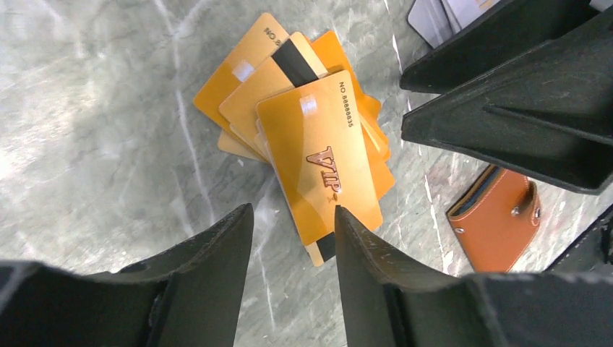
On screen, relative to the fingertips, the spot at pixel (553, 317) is lower.
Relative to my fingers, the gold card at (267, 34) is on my left.
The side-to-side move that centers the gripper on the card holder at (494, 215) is 16 cm right.
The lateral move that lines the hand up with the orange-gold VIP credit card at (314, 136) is 1 cm right.
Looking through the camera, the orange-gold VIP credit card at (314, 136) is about 16 cm away.
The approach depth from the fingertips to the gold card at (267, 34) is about 6 cm.
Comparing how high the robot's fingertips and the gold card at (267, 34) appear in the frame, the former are lower.
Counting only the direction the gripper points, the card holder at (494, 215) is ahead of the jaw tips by 5 cm.
